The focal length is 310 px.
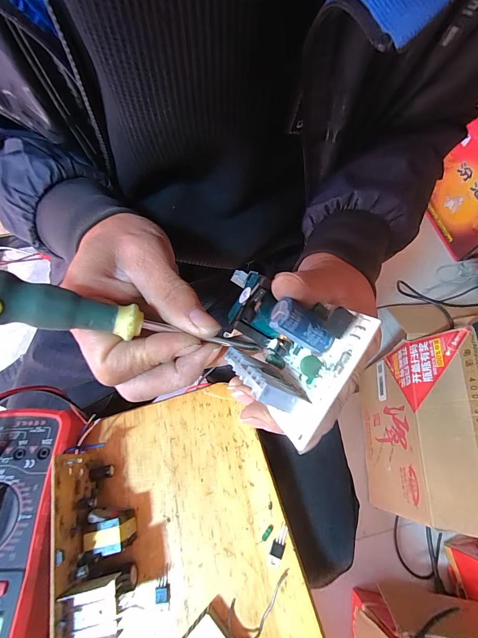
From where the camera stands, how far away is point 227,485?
0.262 metres

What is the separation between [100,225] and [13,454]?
0.623ft

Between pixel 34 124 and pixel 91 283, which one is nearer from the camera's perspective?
pixel 91 283

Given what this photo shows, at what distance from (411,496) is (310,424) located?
1.786ft

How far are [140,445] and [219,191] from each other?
0.237 meters

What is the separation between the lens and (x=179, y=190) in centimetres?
27.1

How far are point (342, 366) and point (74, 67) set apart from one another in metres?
0.222

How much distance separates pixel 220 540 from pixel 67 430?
0.152 m

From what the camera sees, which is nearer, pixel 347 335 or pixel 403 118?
pixel 347 335

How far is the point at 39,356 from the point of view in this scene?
455 mm

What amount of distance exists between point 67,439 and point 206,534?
13.6cm

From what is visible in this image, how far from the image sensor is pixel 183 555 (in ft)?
0.795

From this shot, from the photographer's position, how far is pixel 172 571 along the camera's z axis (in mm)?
238

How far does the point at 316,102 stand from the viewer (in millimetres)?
214

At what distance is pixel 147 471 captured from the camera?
0.872 ft

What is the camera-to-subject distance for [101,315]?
15.0cm

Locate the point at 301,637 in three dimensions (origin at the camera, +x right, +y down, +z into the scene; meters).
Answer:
(0.045, 0.232, 0.222)

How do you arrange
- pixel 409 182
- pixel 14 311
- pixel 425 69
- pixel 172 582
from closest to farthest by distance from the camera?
pixel 14 311 < pixel 425 69 < pixel 172 582 < pixel 409 182

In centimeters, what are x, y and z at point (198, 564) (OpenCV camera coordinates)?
(-3.2, 19.3, 24.0)

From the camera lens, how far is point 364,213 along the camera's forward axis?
0.825ft

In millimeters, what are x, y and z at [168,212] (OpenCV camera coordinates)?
(-64, -97, 279)

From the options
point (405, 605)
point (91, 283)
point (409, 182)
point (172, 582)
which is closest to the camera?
point (91, 283)

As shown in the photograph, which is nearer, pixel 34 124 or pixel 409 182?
pixel 34 124
